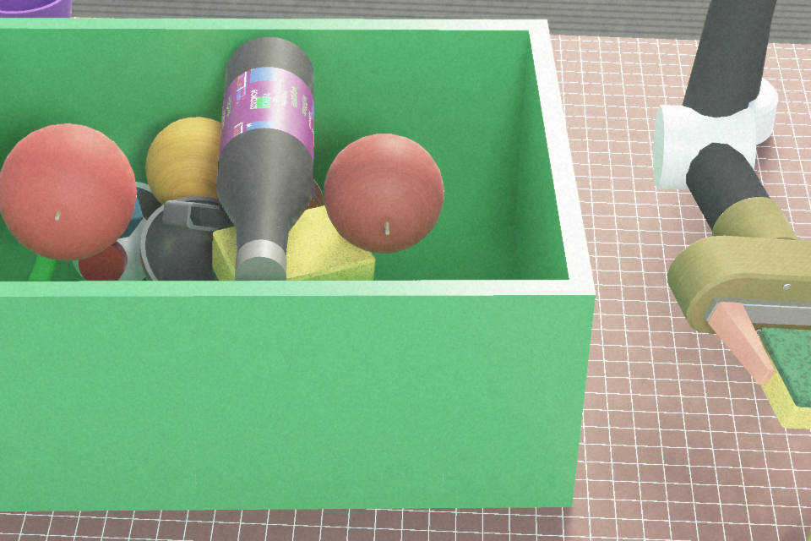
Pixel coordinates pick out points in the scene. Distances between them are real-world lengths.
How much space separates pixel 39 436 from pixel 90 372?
61 mm

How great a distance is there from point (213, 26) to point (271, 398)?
0.994 ft

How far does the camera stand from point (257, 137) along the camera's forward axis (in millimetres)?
1188

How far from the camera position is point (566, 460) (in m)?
1.174

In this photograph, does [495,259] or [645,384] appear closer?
[645,384]

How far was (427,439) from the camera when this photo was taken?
1.159 meters

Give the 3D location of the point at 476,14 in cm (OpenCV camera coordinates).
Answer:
(12.1, -44.0, 332.1)

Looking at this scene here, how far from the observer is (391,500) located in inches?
46.83

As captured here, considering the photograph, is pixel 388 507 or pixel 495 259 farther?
pixel 495 259

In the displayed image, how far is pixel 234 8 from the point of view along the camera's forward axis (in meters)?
3.316

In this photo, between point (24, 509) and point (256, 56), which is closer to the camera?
point (24, 509)

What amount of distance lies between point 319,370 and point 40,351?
16.0cm

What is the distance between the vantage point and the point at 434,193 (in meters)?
1.173

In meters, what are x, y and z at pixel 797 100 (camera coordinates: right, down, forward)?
(0.318, -0.138, 1.568)

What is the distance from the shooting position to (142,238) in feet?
3.997

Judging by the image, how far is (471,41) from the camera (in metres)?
1.321

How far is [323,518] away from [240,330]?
153mm

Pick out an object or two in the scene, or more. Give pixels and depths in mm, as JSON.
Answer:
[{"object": "plug", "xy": [194, 215], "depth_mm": 1206}]
